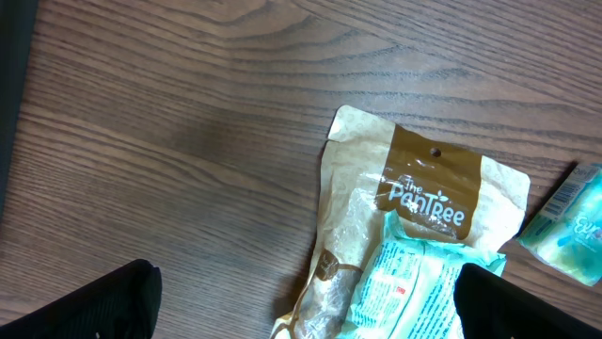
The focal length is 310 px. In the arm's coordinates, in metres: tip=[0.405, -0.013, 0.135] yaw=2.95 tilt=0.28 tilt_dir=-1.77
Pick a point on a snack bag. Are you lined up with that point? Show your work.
Snack bag: at (454, 193)
Where the gripper would land: (300, 182)
Offset right in the image ≈ 0.106 m
Offset up in the image ≈ -0.001 m
Image right, in the arm's axes = (cos(yaw), sin(yaw)) = (cos(2.95), sin(2.95)) = (-0.982, 0.190)
Image up, in the arm's axes = (-sin(yaw), cos(yaw)) = (-0.190, -0.982)
Move = offset right × image right + offset up × image up = 0.106 × (-0.982, 0.190) + (-0.001) × (-0.190, -0.982) = (-0.104, 0.021) m
New position = tip + move = (0.405, -0.013) + (-0.104, 0.021) = (0.301, 0.008) m
Distance to move = √((-0.104)² + 0.021²) = 0.106 m
Lined up (within 0.02 m)? 0.106 ≥ 0.02, so no
